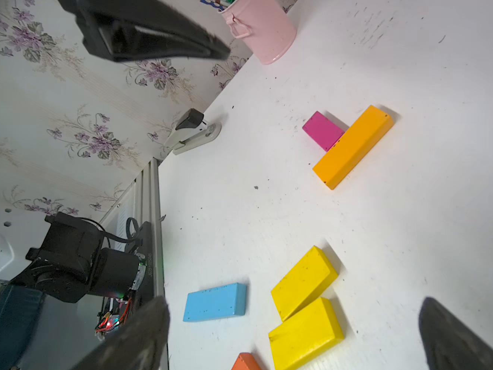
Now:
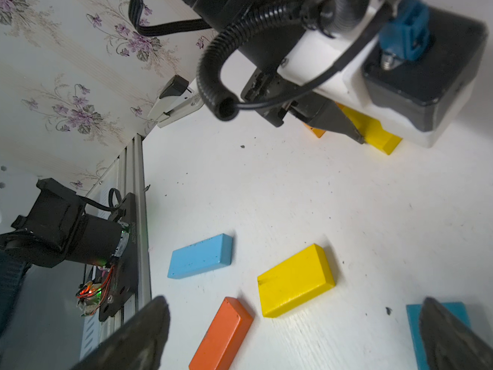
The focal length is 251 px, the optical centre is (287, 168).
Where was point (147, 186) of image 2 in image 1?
[163, 216]
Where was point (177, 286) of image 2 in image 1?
[192, 330]
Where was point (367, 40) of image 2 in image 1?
moved
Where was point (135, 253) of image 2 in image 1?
[151, 287]
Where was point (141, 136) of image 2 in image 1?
[157, 160]
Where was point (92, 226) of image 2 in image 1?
[110, 260]
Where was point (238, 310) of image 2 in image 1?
[252, 369]
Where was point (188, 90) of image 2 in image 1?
[203, 123]
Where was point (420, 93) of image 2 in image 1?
moved
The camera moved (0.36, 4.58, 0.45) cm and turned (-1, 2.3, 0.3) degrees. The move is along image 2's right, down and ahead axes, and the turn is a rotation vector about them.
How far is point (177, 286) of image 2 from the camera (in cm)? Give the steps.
In image 1: (192, 330)
Lens distortion: small, but non-square pixels can throw off triangulation
Depth by eye ~ 28.8 cm
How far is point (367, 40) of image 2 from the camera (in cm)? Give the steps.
In image 1: it moved, so can't triangulate
Depth by eye ~ 8.9 cm
